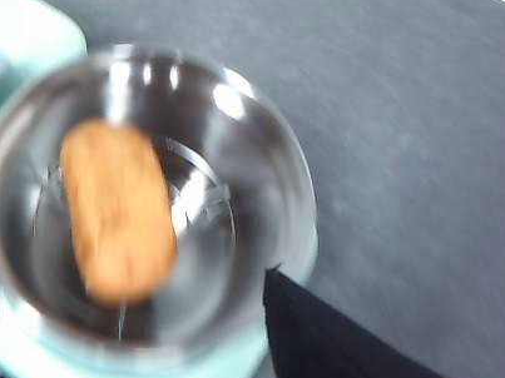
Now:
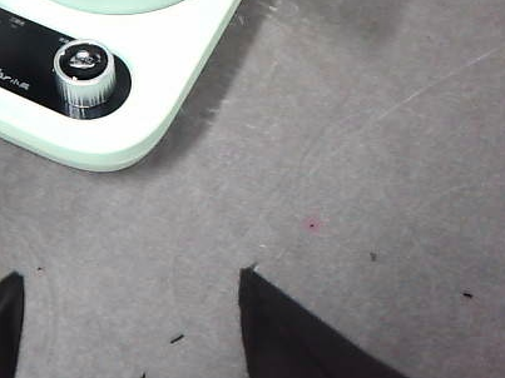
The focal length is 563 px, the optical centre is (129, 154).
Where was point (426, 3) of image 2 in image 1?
[467, 346]
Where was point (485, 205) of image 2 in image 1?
out of view
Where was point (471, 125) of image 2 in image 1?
out of view
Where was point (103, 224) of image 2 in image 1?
out of view
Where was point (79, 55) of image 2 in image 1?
out of view
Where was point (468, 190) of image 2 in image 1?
out of view
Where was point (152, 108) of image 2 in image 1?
out of view
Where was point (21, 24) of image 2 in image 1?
out of view
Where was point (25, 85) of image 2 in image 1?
out of view
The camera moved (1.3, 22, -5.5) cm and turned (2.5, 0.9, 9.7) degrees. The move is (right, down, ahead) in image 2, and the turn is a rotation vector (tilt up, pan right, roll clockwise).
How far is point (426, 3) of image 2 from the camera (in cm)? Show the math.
Match in image 1: (467, 346)
Lens distortion: small
Without the rotation = (467, 346) rotated by (-2.5, -0.9, -9.7) degrees = (489, 312)
Parallax in y = 312 − 3 = 309 px
Pixels from centre = 312 − 154 = 158 px
Depth = (focal length × move down − pixels from centre × move ahead) ÷ parallax = (563 × 22 − 158 × (-5.5)) ÷ 309 = (12386 − (-869)) ÷ 309 = 13255 ÷ 309 = 42.9 cm
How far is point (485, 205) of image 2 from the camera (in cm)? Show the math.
Match in image 1: out of view, so can't triangulate
Depth by eye ≈ 34.4 cm
